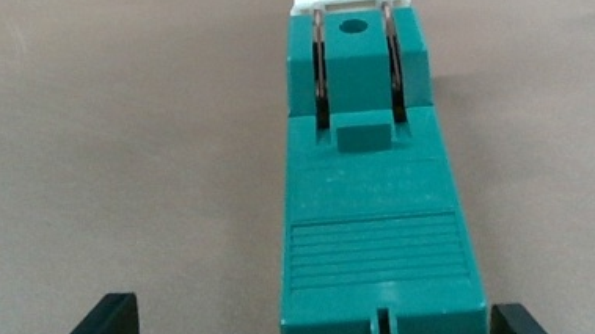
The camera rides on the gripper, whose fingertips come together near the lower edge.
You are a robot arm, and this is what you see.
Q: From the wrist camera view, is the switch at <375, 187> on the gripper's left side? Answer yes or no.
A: no
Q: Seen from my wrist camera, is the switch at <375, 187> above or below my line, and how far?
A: up 4.1 centimeters
